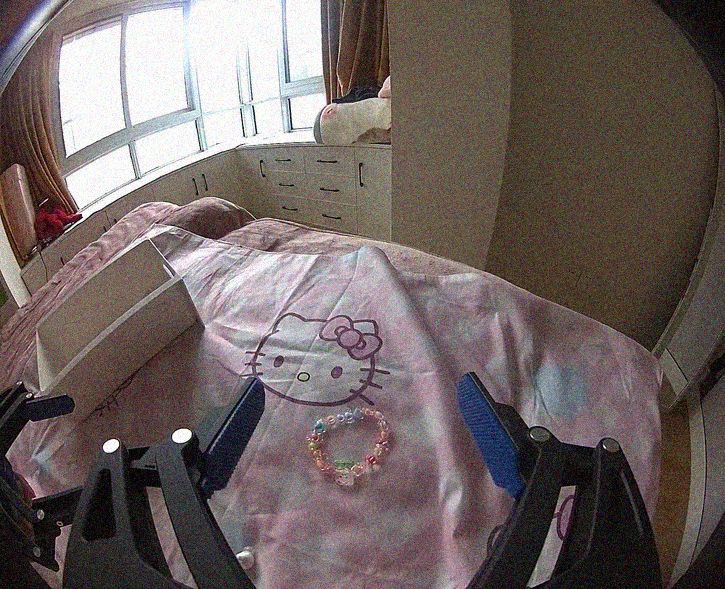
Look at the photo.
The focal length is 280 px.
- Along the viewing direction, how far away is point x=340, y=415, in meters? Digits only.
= 0.257
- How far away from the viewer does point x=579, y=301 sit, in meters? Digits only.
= 0.850
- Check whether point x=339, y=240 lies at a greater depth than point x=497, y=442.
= Yes
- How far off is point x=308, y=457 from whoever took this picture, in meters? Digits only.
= 0.232
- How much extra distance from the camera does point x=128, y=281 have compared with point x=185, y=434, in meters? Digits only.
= 0.306
